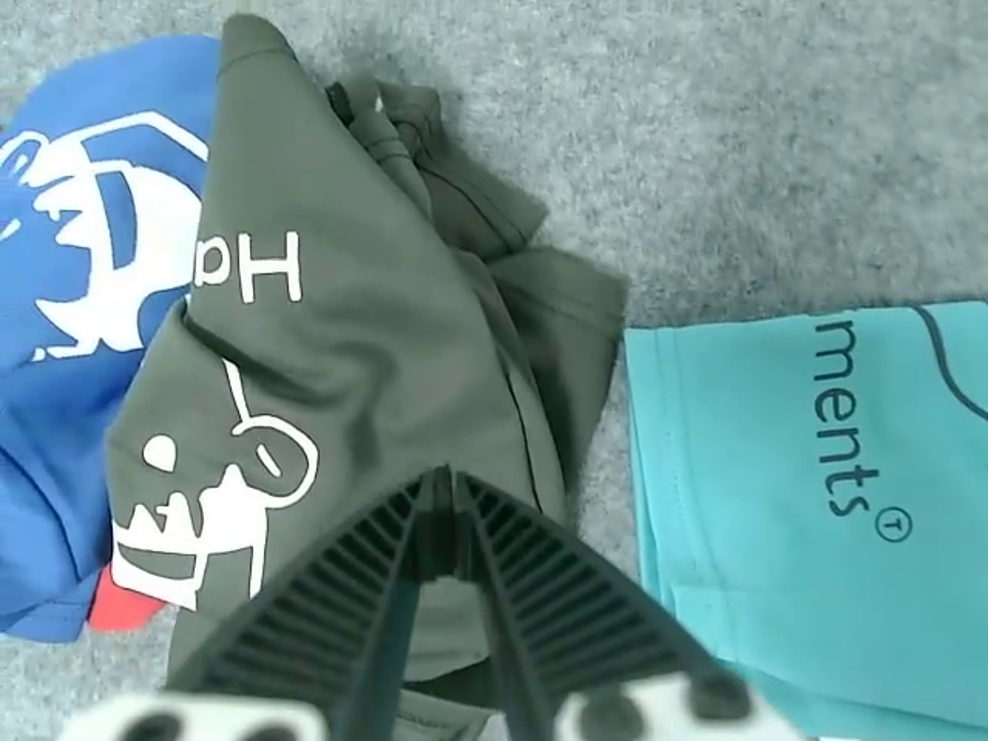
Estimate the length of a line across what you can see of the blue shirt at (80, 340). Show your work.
Real size ≈ 20.7 cm
Edge pixels: (47, 639), (114, 51)
Apparent size = sqrt((114 - 47)^2 + (639 - 51)^2) = 592 px
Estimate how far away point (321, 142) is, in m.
0.196
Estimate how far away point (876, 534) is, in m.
0.238
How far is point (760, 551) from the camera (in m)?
0.242
